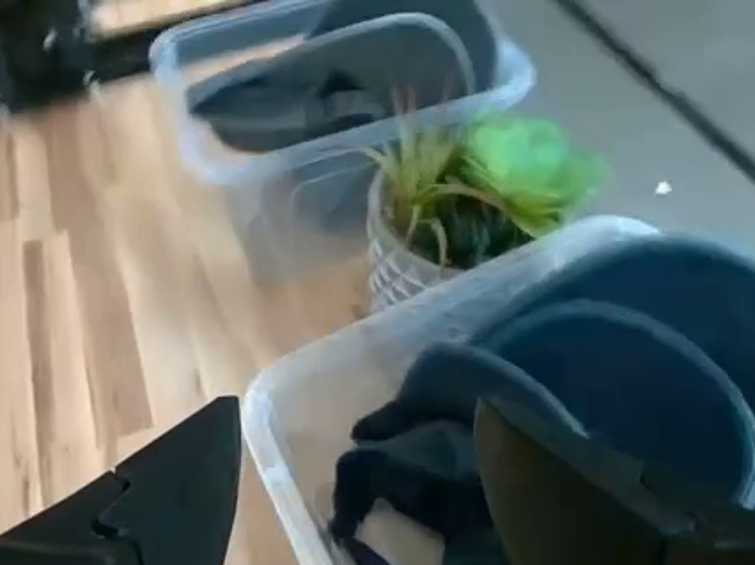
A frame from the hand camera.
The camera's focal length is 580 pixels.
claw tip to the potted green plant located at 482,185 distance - 10.1 inches
